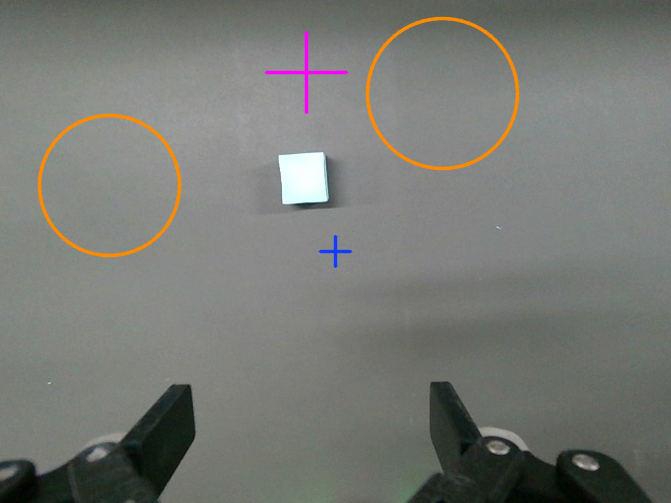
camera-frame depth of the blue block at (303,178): 518 millimetres
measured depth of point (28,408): 643 millimetres
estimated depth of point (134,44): 543 millimetres
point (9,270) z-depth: 603 millimetres
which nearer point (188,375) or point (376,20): point (376,20)
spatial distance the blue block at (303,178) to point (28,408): 579 millimetres
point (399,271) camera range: 596 millimetres
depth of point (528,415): 636 millimetres
